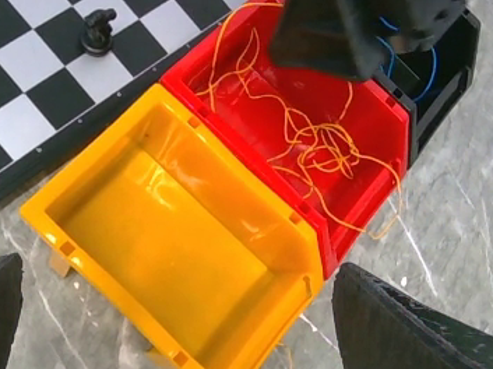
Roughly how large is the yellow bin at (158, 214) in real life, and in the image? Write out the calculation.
True size ~ 17.6 cm
Opposite edges: (90, 146), (281, 336)
Size in pixels = sqrt((281 - 90)**2 + (336 - 146)**2) = 269 px
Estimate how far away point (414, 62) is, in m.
0.495
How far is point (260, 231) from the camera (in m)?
0.379
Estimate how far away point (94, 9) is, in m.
0.408
